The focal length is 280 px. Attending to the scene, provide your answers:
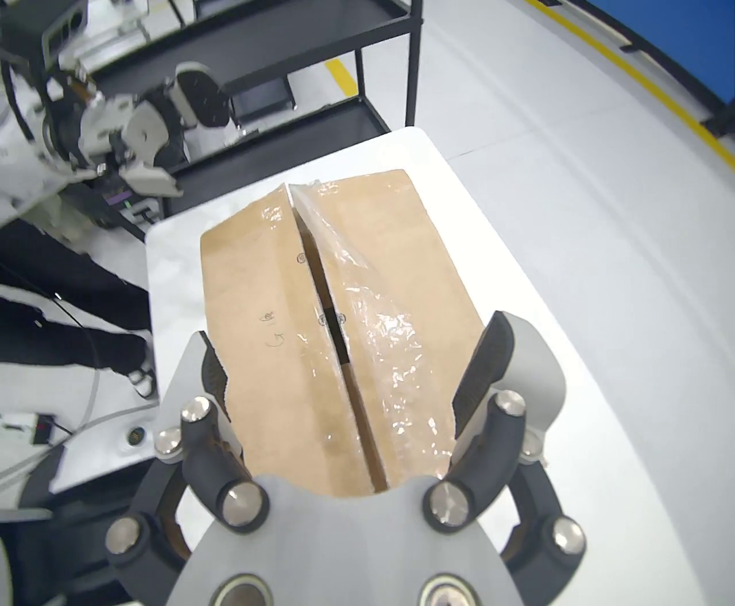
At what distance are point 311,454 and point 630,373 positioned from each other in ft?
3.964

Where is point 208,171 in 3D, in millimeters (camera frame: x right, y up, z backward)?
(-453, 411, -832)

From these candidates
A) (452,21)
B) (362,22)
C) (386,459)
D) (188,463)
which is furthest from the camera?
(452,21)

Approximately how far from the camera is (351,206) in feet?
0.927

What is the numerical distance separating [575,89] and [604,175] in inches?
25.60

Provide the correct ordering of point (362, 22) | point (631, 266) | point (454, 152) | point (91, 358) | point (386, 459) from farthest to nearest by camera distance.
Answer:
1. point (454, 152)
2. point (631, 266)
3. point (91, 358)
4. point (362, 22)
5. point (386, 459)

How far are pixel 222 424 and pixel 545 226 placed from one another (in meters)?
1.388

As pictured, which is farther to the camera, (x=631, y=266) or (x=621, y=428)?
(x=631, y=266)

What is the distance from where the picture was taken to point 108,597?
55.1cm

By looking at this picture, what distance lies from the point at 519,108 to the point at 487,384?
187.0 centimetres

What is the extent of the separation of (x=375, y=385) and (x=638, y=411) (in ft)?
3.804

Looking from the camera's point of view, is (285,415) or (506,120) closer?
(285,415)

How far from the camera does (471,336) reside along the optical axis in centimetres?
22.9

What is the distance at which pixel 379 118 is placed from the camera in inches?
34.39

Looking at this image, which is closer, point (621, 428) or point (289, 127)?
point (621, 428)

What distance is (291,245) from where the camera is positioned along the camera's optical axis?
25.3 cm

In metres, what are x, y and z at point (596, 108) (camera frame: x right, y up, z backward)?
(1.299, 1.065, -1.329)

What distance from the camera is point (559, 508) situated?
0.222 feet

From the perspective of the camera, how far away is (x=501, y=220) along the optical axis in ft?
3.790

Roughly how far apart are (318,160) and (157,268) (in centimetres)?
36.0

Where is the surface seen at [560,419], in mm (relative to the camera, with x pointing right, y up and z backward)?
(258, -143, -336)

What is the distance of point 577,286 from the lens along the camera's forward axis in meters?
1.020

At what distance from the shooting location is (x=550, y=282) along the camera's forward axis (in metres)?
1.038
